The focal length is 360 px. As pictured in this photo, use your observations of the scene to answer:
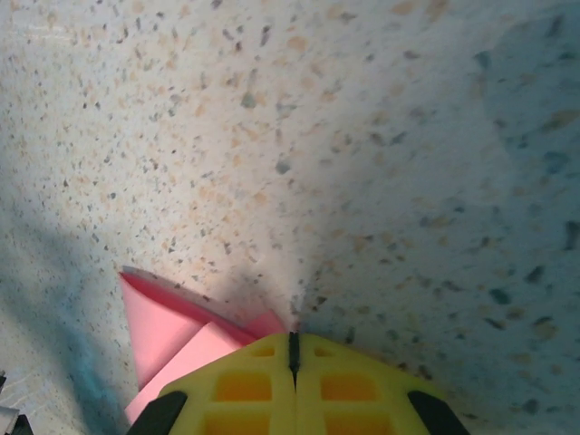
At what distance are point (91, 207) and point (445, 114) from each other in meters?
0.134

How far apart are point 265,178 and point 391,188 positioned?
0.103 feet

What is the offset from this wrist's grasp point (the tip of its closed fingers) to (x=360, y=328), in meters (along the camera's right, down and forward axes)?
(0.015, -0.010, -0.010)

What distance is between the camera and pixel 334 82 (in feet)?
0.229

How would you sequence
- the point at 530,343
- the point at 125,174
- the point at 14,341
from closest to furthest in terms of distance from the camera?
the point at 530,343
the point at 125,174
the point at 14,341

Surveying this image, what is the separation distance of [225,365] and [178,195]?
0.180 ft

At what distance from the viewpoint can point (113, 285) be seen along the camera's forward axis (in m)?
0.148

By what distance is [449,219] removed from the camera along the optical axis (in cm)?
6.5

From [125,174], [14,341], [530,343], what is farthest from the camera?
[14,341]

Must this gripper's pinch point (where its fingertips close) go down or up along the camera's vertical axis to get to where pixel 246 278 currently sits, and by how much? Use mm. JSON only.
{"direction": "up", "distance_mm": 18}

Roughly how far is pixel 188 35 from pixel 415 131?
0.062 metres

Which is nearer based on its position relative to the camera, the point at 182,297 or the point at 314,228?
the point at 314,228

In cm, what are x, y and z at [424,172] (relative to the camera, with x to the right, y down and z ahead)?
(2.4, -0.9, 6.5)

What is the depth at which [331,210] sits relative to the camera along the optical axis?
0.078 meters

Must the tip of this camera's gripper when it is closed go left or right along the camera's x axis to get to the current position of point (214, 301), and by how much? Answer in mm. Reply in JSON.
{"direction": "left", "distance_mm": 26}

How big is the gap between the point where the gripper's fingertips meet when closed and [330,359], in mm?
20

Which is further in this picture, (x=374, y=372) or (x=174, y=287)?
(x=174, y=287)

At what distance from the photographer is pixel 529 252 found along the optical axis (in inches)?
2.31

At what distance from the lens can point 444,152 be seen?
0.203 ft

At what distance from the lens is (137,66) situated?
0.332 feet

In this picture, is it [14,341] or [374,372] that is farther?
[14,341]

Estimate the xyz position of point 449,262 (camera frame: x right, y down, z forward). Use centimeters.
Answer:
(3.0, 0.8, 6.7)

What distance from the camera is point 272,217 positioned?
0.290 ft

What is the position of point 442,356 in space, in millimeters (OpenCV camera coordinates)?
(31, 28, 73)

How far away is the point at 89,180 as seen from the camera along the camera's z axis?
0.135m

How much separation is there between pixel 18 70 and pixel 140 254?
94mm

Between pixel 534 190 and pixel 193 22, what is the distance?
8.1 centimetres
